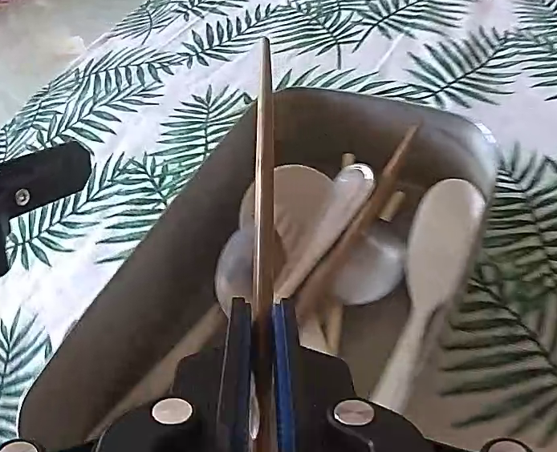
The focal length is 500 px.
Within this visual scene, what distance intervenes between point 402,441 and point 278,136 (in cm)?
19.0

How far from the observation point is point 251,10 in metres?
0.425

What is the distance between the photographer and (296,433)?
0.257ft

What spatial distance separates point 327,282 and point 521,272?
0.092m

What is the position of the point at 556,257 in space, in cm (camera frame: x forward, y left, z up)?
(20.7, -13.1, -1.7)

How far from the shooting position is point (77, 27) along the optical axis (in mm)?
511

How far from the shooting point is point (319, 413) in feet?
0.274

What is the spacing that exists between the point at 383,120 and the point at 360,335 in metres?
0.099

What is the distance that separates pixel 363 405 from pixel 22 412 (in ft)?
0.449

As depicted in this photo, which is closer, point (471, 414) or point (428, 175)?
point (471, 414)

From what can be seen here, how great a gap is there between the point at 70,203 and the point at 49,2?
1.592ft

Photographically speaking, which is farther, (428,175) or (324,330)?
(428,175)

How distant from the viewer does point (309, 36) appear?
1.218 ft

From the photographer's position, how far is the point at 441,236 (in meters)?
0.212

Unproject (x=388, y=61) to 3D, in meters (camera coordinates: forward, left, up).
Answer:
(0.328, -0.078, 0.115)

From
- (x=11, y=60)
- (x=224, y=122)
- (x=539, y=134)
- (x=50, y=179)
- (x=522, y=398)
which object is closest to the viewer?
(x=50, y=179)

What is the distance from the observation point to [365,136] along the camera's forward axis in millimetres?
237

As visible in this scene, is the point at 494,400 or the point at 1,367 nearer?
the point at 494,400

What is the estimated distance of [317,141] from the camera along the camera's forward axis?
0.248m

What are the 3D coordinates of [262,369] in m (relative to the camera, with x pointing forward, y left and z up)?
(0.116, 0.004, -0.035)

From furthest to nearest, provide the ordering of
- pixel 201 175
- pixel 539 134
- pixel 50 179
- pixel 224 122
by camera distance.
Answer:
pixel 224 122 > pixel 539 134 > pixel 201 175 > pixel 50 179

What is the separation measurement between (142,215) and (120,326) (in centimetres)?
10.4

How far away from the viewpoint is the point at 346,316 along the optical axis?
0.706 feet
